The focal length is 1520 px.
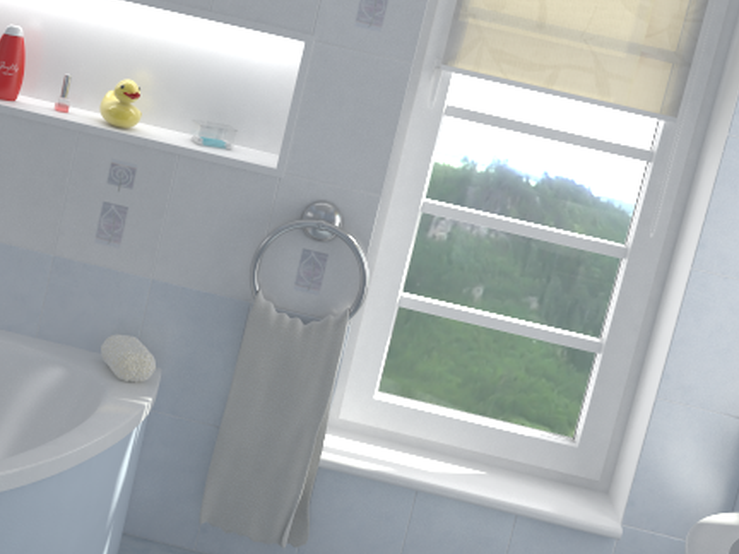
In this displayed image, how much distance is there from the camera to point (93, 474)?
3310 millimetres

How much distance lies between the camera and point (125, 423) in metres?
3.38

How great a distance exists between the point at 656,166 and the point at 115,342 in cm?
142

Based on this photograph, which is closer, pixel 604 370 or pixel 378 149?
pixel 378 149

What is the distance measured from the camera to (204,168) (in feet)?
12.1

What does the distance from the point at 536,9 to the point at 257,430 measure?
1.25m

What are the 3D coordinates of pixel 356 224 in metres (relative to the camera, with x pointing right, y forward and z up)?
(-0.03, 3.71, 0.13)

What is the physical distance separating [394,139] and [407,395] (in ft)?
2.41

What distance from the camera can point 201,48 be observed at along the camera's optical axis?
3.81 meters

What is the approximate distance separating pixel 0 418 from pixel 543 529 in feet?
4.49

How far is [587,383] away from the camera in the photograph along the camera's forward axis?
158 inches

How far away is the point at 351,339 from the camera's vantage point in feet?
13.1

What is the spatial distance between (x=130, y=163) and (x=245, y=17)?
456 mm

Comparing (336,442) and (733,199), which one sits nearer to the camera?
(733,199)

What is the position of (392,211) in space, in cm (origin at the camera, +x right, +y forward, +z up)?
(6, 390, 17)

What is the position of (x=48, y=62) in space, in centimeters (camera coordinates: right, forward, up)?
(-82, 382, 55)

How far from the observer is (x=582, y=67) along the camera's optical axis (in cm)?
380

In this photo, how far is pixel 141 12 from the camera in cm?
379

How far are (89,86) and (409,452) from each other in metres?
1.26

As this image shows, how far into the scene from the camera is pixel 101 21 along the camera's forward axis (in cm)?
379

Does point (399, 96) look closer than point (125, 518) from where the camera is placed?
Yes
